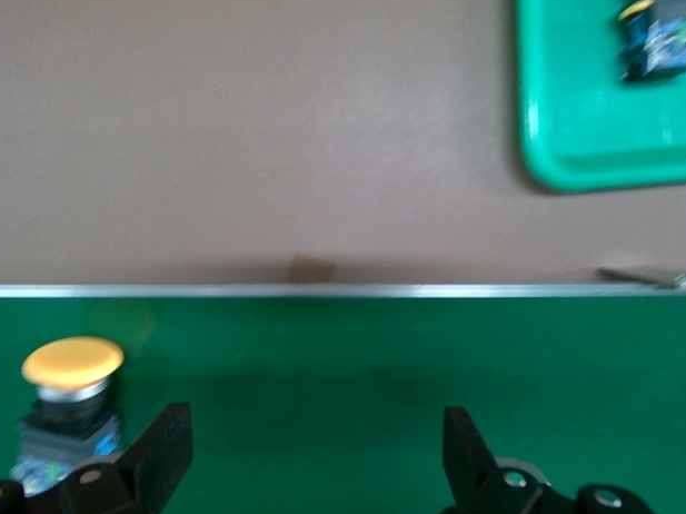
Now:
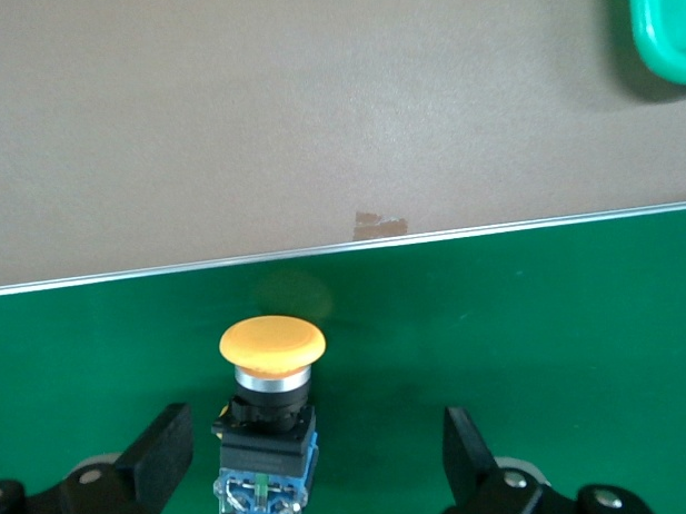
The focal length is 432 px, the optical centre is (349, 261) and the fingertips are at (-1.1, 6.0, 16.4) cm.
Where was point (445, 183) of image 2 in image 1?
[368, 239]
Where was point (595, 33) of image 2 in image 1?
[500, 132]
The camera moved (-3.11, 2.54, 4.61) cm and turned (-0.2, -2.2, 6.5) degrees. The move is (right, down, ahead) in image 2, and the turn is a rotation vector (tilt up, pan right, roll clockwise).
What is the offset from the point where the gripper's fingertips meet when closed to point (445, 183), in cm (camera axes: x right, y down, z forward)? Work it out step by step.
Same point in image 1: (368, 239)
Lens distortion: small
Without the rotation = (368, 239) rotated by (0.2, 2.2, -6.5) degrees = (382, 234)
Shift in x = 382 − 445 = -63 px
Pixels from centre = 382 − 349 = 33 px
Depth = (focal length × move right − pixels from centre × move ahead) / shift = (432 × (-3.11) − 33 × 4.61) / (-63) = (-1343.52 − 152.13) / (-63) = -1495.65 / (-63) = 23.7 cm
Right of the camera = (x − centre x) × depth / focal length = (445 − 349) × 23.7 / 432 = 5.3 cm
Down from the camera = (y − centre y) × depth / focal length = (183 − 261) × 23.7 / 432 = -4.3 cm
From the fingertips = (right, down, depth) − fingertips = (5.3, -4.3, 23.7) − (-1.1, 6.0, 16.4) = (6.4, -10.3, 7.3) cm
Between the fingers? no
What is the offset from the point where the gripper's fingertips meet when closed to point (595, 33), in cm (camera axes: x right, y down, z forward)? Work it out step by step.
Same point in image 1: (500, 132)
Lens distortion: small
Without the rotation = (500, 132) rotated by (0.2, 2.2, -6.5) degrees = (503, 111)
Shift in x = 503 − 595 = -92 px
Pixels from centre = 503 − 349 = 154 px
Depth = (focal length × move right − pixels from centre × move ahead) / shift = (432 × (-3.11) − 154 × 4.61) / (-92) = (-1343.52 − 709.94) / (-92) = -2053.46 / (-92) = 22.3 cm
Right of the camera ≈ 12.9 cm
Down from the camera ≈ -11.9 cm
From the fingertips = (right, down, depth) − fingertips = (12.9, -11.9, 22.3) − (-1.1, 6.0, 16.4) = (14.0, -17.9, 5.9) cm
Between the fingers? no
